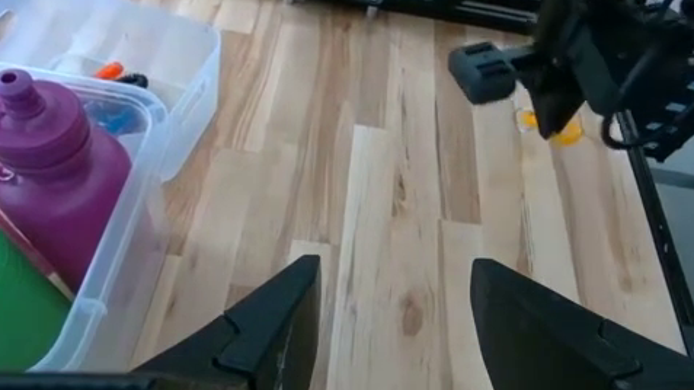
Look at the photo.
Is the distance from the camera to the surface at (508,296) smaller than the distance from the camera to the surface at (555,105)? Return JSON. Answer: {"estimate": true}
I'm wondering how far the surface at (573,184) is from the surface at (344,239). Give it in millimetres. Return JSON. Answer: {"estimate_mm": 259}
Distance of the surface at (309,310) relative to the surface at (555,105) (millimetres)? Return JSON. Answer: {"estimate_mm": 349}
